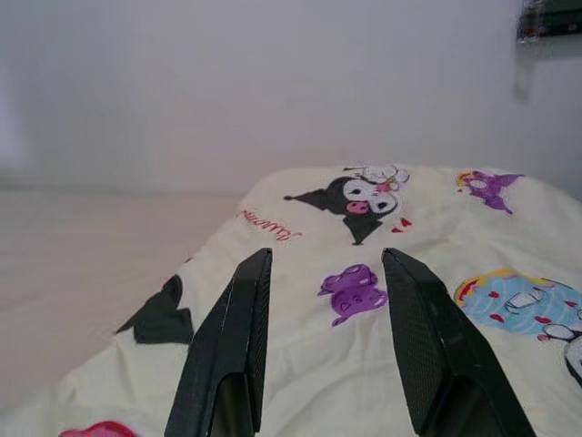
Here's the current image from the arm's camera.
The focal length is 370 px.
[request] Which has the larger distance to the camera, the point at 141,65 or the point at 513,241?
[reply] point at 141,65
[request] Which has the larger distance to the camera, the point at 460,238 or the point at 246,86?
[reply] point at 246,86
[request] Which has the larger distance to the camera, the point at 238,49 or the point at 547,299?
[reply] point at 238,49
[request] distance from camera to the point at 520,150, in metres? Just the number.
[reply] 0.796
